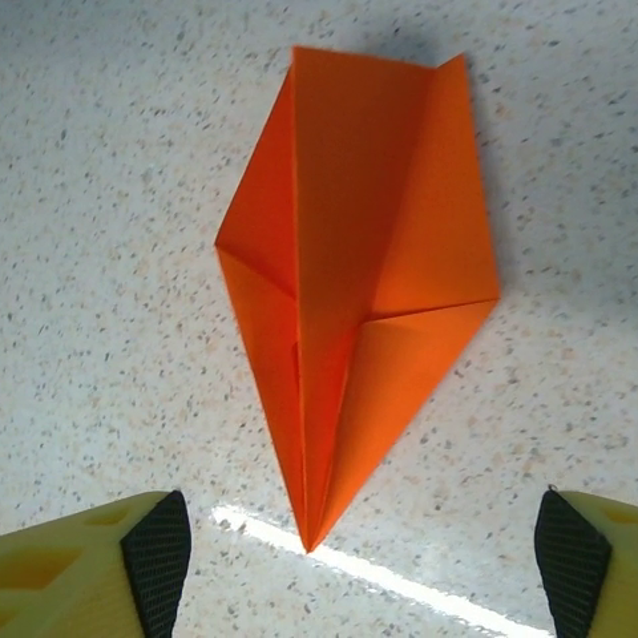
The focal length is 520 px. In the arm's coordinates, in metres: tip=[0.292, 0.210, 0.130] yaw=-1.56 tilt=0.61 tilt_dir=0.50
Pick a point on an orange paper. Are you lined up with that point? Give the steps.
Orange paper: pixel (356, 258)
Spot straight below the gripper: (456, 431)
Gap right in the picture: about -0.031 m
Gap up in the picture: about 0.067 m
Picture right, in the arm's axes = (cos(yaw), sin(yaw)) = (cos(-1.56), sin(-1.56)) = (0.011, -1.000)
Picture up, in the arm's axes = (-sin(yaw), cos(yaw)) = (1.000, 0.011)
Move = gap right * picture right + gap up * picture up = -0.031 * (0.011, -1.000) + 0.067 * (1.000, 0.011) = (0.067, 0.032) m
New position = tip + move = (0.292, 0.210) + (0.067, 0.032) = (0.359, 0.242) m
Length of the move = sqrt(0.067^2 + 0.032^2) = 0.074 m
Lined up (within 0.02 m)? 0.074 >= 0.02, so no
